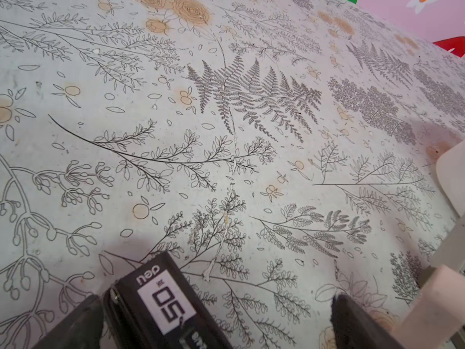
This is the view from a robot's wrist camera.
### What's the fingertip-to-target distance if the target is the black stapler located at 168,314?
Roughly 1.7 centimeters.

